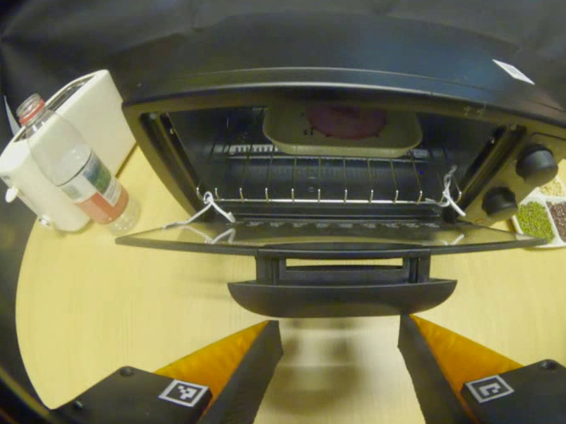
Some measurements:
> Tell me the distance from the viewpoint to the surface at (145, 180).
35.4 cm
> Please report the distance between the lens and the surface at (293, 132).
25.9 cm
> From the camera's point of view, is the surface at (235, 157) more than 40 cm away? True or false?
False
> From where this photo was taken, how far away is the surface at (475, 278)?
22.0 cm
